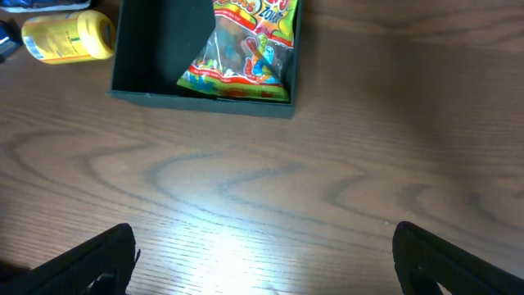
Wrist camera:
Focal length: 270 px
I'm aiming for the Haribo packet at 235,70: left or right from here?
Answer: left
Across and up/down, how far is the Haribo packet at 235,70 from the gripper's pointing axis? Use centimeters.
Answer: 3.0cm left; 2.3cm up
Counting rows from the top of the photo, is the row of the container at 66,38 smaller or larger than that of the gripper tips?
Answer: smaller
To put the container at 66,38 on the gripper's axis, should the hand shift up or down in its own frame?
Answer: up
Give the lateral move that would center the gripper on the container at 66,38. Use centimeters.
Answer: 23.0cm left
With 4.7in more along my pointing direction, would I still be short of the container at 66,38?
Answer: yes
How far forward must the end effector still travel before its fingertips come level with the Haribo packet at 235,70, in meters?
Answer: 0.248m
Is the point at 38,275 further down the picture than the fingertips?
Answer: yes
